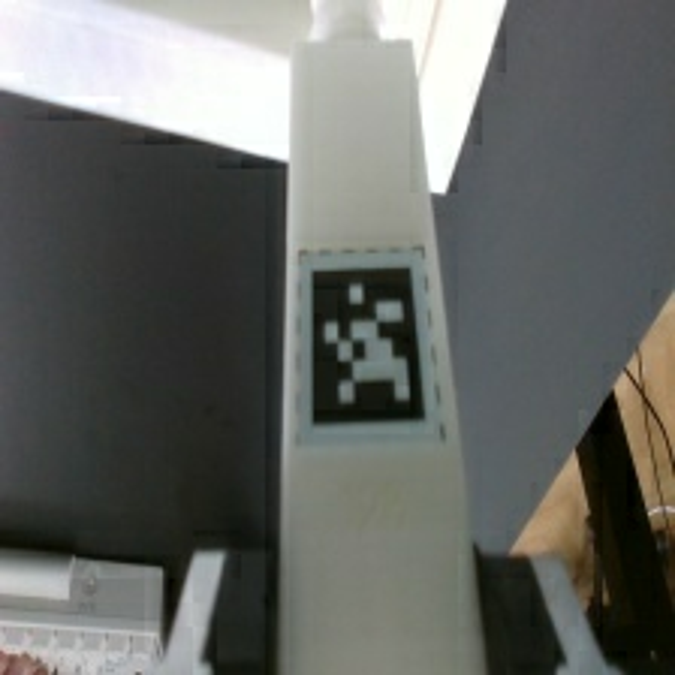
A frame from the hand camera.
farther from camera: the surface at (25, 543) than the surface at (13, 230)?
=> yes
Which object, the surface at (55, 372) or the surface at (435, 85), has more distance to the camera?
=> surface at (55, 372)
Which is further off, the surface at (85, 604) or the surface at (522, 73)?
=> surface at (85, 604)
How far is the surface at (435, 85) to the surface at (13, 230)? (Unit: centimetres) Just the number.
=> 20.7
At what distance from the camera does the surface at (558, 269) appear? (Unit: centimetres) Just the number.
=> 26.6
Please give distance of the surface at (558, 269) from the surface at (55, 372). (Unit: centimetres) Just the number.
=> 29.6
